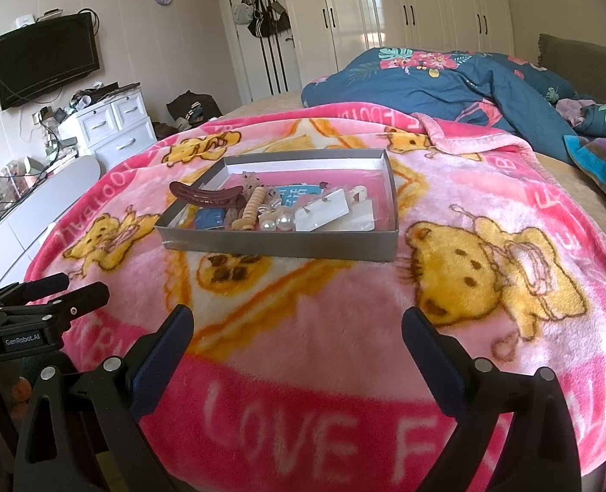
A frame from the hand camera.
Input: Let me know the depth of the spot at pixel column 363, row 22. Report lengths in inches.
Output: 71.4 in
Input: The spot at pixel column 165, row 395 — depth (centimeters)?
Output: 17.2 cm
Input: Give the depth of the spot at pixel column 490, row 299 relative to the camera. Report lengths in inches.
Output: 7.5 in
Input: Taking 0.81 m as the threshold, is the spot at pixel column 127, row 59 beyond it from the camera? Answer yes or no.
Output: yes
